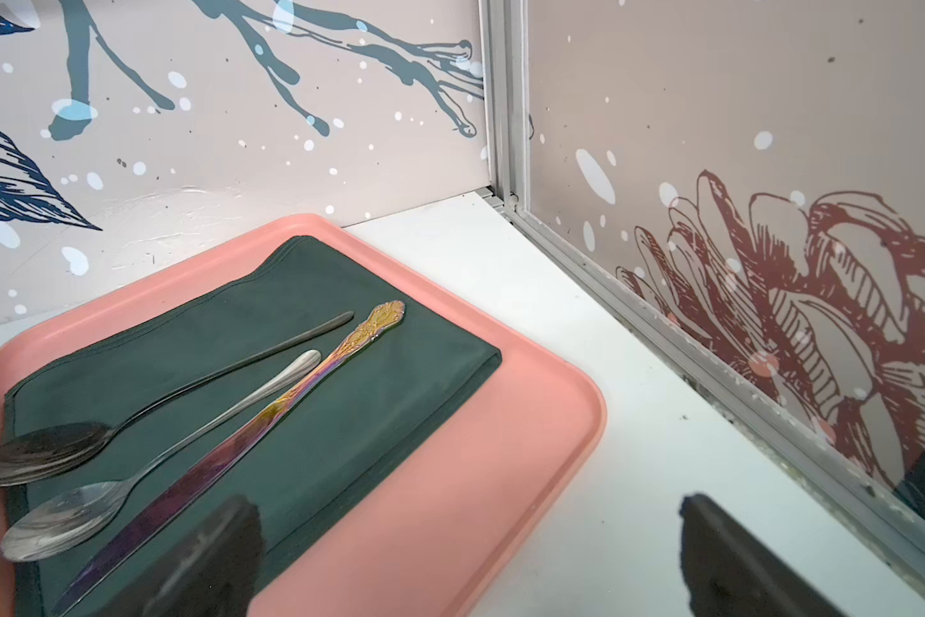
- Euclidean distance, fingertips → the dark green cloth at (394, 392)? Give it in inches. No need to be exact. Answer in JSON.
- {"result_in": 7}
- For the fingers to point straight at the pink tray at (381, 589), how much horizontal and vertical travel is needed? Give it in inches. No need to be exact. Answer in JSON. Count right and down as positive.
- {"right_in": -1, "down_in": 4}
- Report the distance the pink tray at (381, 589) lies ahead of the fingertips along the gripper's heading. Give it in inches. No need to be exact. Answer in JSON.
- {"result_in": 2}
